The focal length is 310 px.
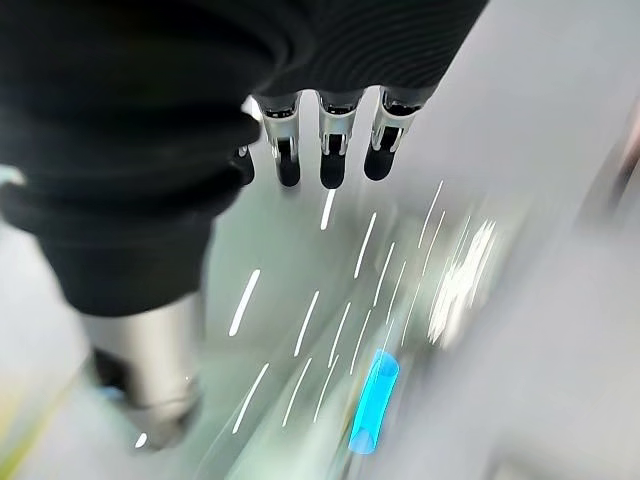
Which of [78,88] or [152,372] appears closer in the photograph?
[78,88]

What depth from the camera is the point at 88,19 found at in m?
0.04

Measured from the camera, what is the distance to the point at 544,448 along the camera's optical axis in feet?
1.38

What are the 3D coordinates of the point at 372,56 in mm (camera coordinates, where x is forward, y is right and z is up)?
(80, 17, 50)

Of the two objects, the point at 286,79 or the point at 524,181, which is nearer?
the point at 286,79

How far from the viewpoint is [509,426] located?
1.459 feet

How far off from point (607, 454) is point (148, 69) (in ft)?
1.98

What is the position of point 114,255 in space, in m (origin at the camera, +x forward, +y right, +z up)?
(0.060, -0.037, 0.000)

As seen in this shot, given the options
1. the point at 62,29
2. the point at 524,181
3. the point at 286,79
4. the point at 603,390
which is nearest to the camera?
the point at 62,29

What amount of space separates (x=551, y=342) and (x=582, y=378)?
5.6 cm

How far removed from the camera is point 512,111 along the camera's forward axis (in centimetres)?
62.1

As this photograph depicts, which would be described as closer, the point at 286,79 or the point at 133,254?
the point at 133,254

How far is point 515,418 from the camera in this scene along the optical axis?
0.45 metres

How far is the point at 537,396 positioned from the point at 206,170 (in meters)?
0.56

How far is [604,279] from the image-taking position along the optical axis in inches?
18.08

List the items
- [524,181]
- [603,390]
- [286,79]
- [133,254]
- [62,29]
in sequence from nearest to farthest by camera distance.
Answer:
[62,29], [133,254], [286,79], [603,390], [524,181]

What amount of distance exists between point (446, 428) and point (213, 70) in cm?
56.5

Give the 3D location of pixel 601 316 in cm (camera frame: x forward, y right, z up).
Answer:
(44.5, 42.2, -8.8)

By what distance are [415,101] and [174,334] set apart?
10.8cm

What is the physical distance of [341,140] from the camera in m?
0.18

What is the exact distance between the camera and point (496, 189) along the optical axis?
0.58m

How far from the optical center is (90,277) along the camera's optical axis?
0.06 m

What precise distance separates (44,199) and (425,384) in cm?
55.8
